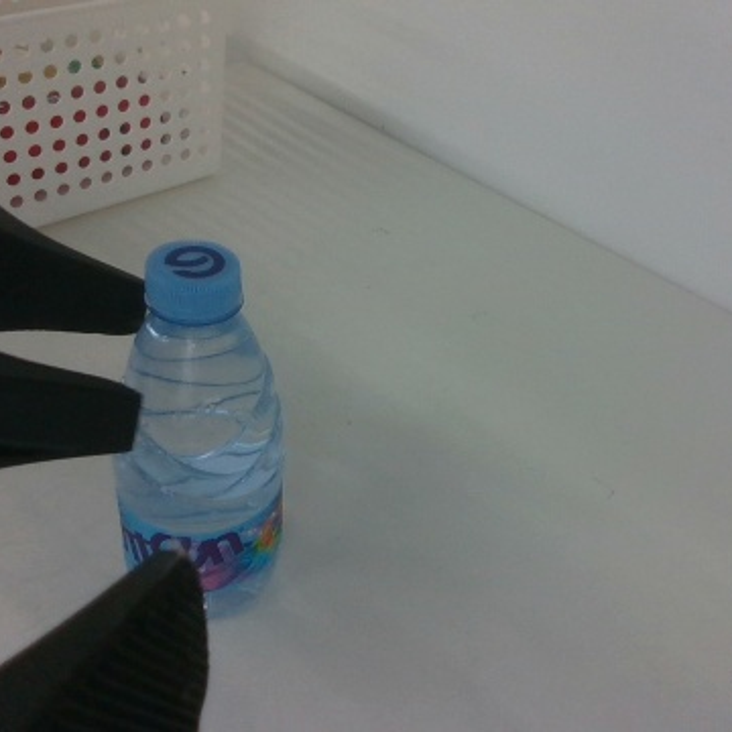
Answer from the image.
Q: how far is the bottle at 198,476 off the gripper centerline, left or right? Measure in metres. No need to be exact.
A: left by 0.09
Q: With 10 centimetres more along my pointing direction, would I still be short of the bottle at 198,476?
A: yes
